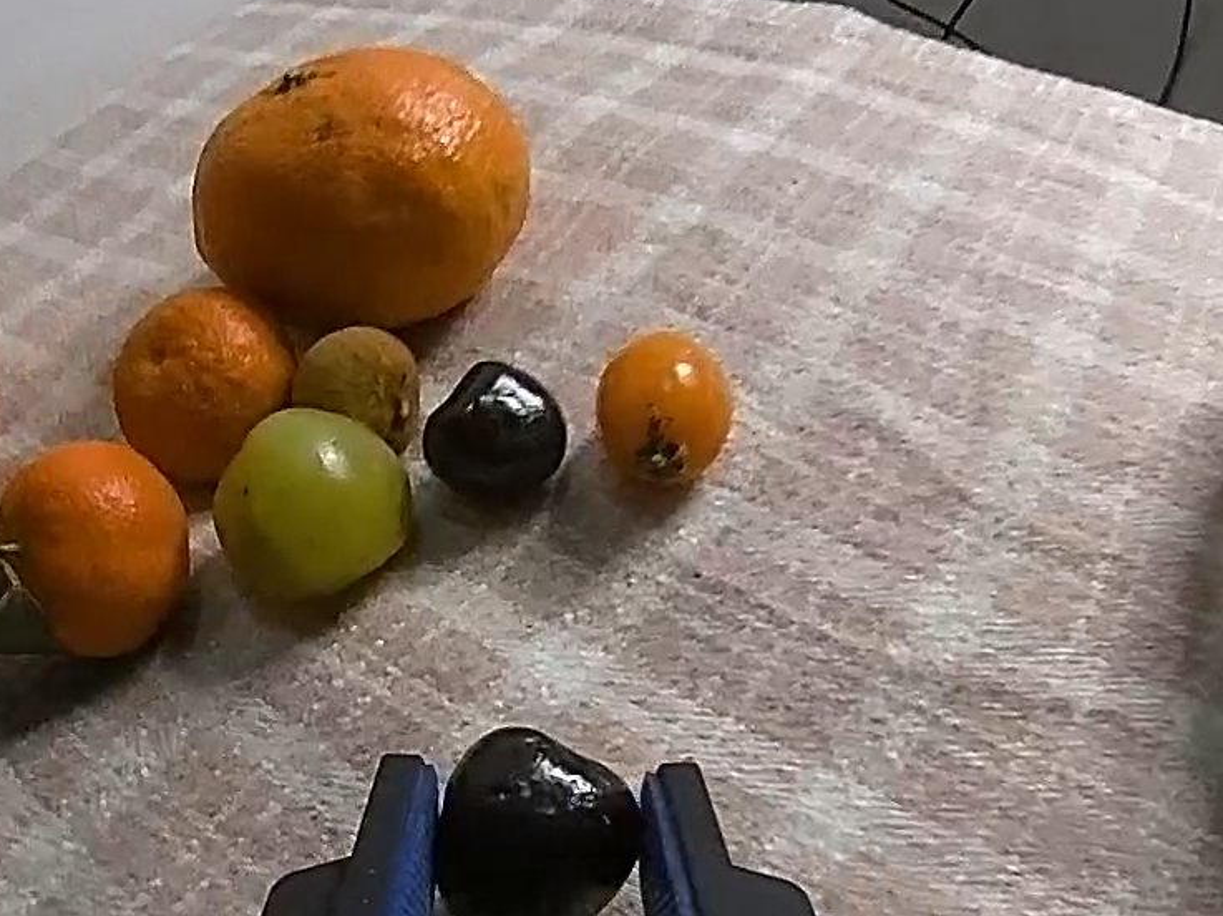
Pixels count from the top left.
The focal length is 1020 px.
1. quick check: the shiny dark fruit @ (535, 852) or the green fruit @ (311, 503) closer to cam?
Options: the shiny dark fruit | the green fruit
the shiny dark fruit
2. width of the tiny orange fruit @ (661, 404)?
23mm
3. which of the big mandarin and the checked cloth does the camera see from farther away
Options: the big mandarin | the checked cloth
the big mandarin
4. From where this photo was taken, how far away is the tiny orange fruit @ (661, 404)?
Options: 96mm | 166mm
166mm
